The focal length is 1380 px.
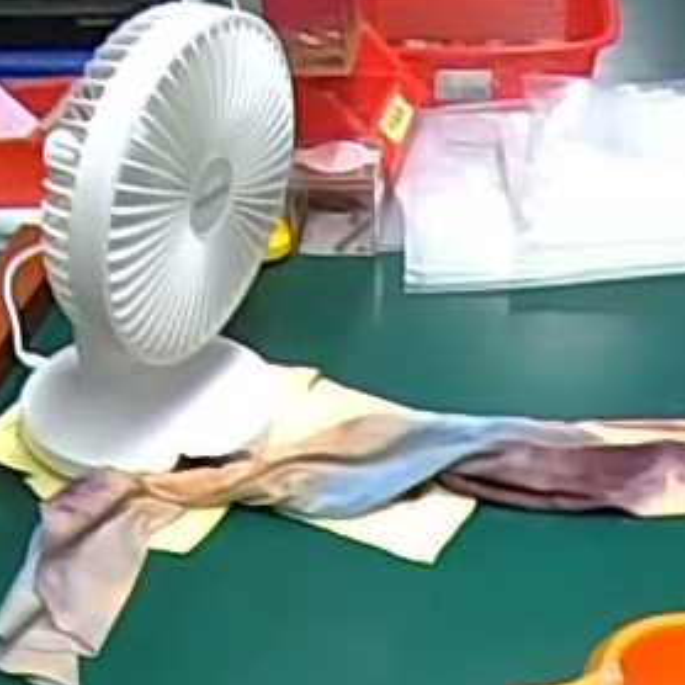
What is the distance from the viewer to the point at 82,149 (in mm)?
587

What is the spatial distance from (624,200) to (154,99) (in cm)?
35.7

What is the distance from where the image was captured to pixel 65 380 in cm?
74.6

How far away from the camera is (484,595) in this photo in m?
0.642

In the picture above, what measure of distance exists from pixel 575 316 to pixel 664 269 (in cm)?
5.9

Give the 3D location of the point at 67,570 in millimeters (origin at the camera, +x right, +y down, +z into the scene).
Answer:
(-127, 105, 625)

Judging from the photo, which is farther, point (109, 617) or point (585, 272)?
point (585, 272)

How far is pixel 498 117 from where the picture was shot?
0.972 meters

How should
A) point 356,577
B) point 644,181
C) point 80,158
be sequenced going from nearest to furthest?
point 80,158, point 356,577, point 644,181

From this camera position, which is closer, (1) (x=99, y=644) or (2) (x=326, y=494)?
(1) (x=99, y=644)

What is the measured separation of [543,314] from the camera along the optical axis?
0.818 metres

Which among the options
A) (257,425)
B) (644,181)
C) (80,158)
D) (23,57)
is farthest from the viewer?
(23,57)

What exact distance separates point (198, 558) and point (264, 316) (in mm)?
197

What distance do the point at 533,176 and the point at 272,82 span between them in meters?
0.236

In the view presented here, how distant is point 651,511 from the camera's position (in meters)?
0.673

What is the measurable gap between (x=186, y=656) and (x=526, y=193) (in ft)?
1.265

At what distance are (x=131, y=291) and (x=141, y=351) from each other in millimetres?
42

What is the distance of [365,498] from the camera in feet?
2.212

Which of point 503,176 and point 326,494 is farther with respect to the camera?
point 503,176

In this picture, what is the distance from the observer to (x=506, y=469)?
67.6 centimetres

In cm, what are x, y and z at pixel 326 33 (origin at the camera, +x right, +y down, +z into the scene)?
(-1.0, -17.6, 79.9)

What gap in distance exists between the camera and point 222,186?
661mm

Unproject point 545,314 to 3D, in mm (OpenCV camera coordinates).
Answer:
(118, -16, 818)
